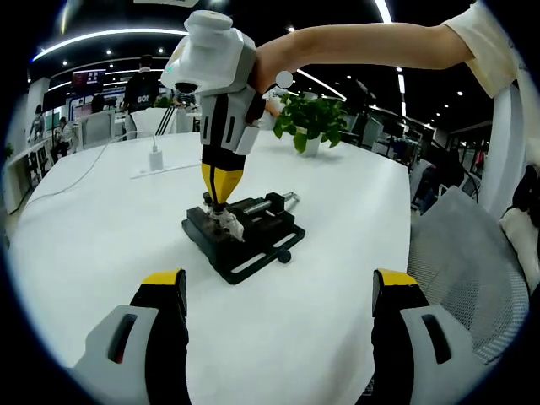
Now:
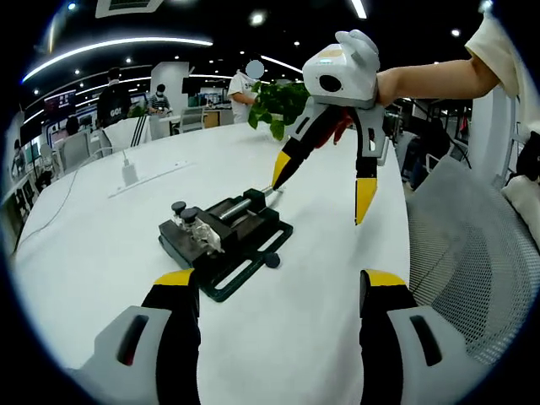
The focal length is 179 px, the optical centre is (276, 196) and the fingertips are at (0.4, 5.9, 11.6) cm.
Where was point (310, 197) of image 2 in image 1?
[323, 207]
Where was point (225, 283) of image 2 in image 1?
[240, 269]
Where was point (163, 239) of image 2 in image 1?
[188, 222]
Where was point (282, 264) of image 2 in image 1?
[292, 261]
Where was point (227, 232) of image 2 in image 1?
[250, 224]
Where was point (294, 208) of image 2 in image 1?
[307, 216]
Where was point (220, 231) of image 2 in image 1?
[244, 223]
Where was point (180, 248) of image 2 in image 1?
[206, 231]
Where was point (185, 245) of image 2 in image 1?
[210, 230]
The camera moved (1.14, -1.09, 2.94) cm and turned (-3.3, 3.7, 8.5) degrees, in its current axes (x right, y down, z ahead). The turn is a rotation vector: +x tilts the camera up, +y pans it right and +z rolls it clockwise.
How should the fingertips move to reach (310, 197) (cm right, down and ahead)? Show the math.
Match in image 1: (323, 207)
Lens distortion: small
Without the rotation = (323, 207) rotated by (3.3, -3.7, -8.5) degrees = (311, 191)
Shift in y = 191 - 197 = -6 px, too small to triangulate
Estimated depth: about 35.3 cm
Right of the camera: about 6.6 cm
Down from the camera: about 0.0 cm
From the fingertips = (right, down, depth) - fingertips = (6.6, 0.0, 35.3) - (0.4, 5.9, 11.6) = (6.2, -5.9, 23.7) cm
Between the fingers? no
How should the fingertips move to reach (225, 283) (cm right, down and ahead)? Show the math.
Match in image 1: (240, 269)
Lens distortion: too large to triangulate
Estimated depth: about 16.9 cm
Right of the camera: about -5.4 cm
Down from the camera: about 9.3 cm
From the fingertips = (right, down, depth) - fingertips = (-5.4, 9.3, 16.9) - (0.4, 5.9, 11.6) = (-5.8, 3.4, 5.3) cm
Between the fingers? no
